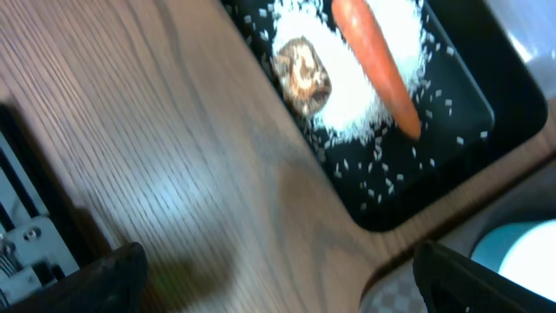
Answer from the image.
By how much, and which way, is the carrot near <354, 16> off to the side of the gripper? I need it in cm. Right 6.0 cm.
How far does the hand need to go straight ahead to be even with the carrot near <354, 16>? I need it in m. Approx. 0.184 m.
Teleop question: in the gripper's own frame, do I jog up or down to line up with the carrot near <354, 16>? Up.
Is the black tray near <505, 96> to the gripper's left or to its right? Right.
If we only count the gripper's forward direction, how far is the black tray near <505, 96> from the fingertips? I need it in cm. Approx. 17.4 cm.
